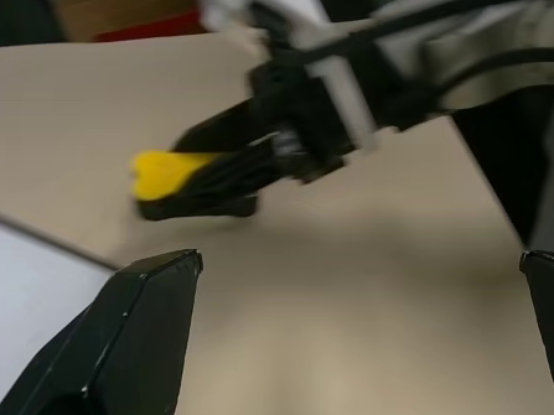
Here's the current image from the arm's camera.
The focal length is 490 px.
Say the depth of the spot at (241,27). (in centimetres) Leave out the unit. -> 22.1
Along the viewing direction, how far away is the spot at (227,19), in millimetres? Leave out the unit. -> 216
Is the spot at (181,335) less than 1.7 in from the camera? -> no
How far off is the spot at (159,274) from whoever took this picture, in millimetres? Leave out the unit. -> 82
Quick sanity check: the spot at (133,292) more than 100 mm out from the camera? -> no
